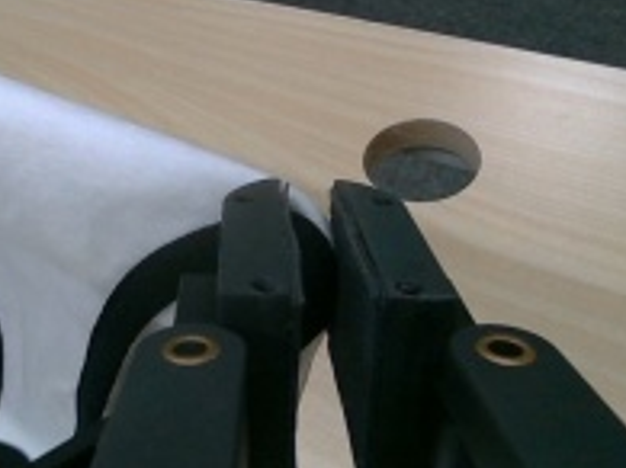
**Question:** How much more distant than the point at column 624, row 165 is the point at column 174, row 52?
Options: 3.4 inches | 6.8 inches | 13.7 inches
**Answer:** 3.4 inches

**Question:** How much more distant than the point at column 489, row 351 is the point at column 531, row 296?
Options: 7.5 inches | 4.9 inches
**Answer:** 7.5 inches

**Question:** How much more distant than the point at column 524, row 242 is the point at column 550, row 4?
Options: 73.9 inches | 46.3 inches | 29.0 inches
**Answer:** 46.3 inches

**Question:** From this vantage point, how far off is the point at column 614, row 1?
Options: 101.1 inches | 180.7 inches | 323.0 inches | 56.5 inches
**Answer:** 56.5 inches

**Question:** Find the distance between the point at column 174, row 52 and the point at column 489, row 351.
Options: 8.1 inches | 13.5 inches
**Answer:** 13.5 inches

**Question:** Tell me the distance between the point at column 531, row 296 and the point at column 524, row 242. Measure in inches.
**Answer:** 1.0 inches

